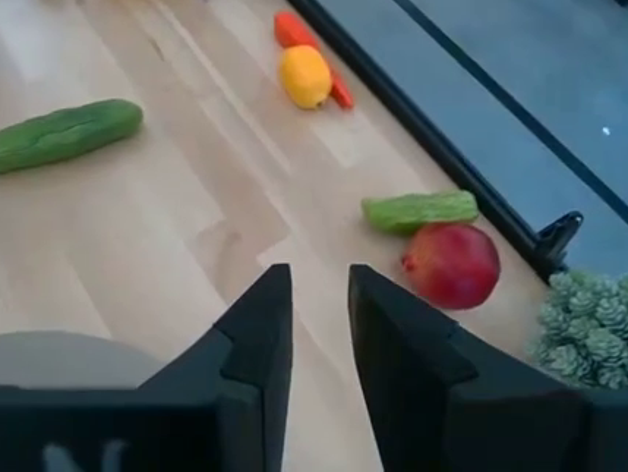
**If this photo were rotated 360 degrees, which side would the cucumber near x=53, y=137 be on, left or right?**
Left

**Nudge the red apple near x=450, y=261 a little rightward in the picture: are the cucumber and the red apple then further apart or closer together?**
Further apart

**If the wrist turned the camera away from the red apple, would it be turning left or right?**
Left

